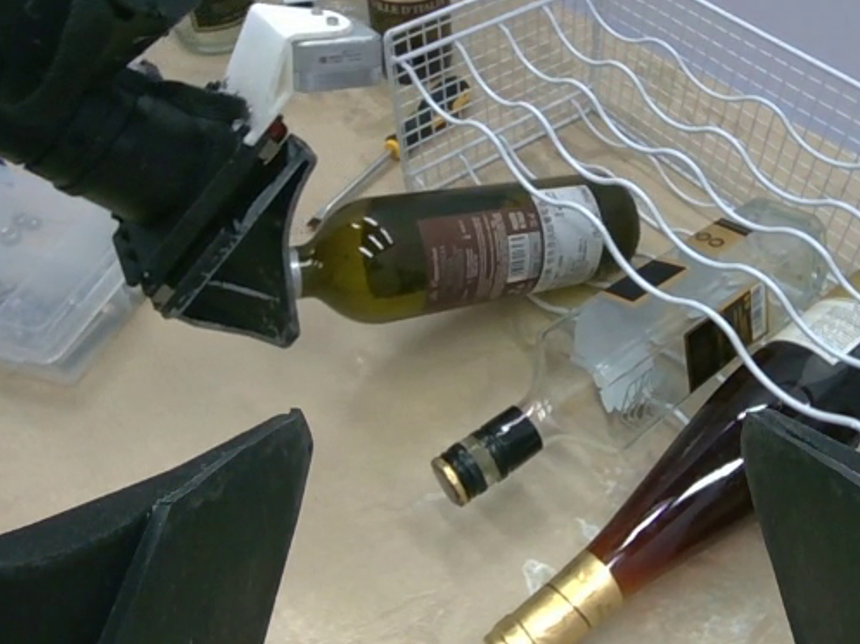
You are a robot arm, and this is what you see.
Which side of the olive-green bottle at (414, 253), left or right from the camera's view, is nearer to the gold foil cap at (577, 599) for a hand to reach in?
Right
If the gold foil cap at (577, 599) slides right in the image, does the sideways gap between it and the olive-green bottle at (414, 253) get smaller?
No
